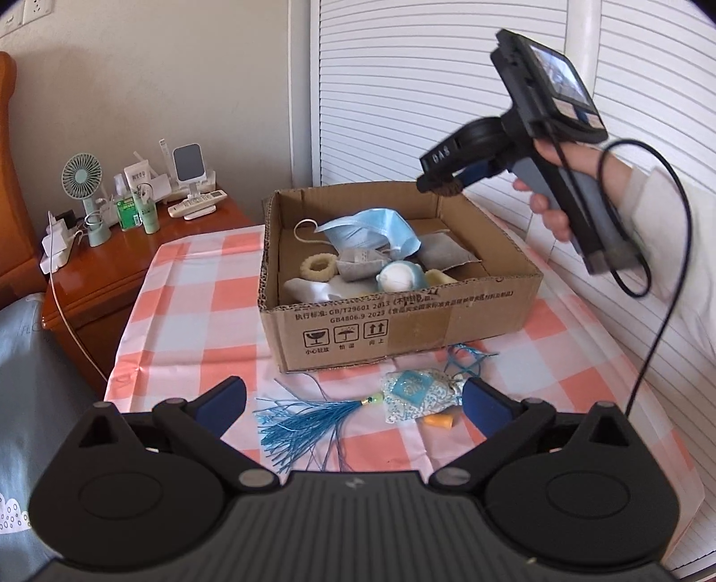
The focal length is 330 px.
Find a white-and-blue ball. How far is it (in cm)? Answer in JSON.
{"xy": [401, 278], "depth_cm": 30.1}
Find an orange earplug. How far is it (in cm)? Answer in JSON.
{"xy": [436, 423], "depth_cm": 24.9}
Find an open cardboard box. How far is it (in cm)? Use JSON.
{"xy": [403, 323], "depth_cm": 27.4}
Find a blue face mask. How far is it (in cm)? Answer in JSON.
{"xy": [372, 231], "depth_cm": 40.2}
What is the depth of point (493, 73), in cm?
43.0
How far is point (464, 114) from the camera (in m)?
0.52
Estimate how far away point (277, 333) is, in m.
0.25
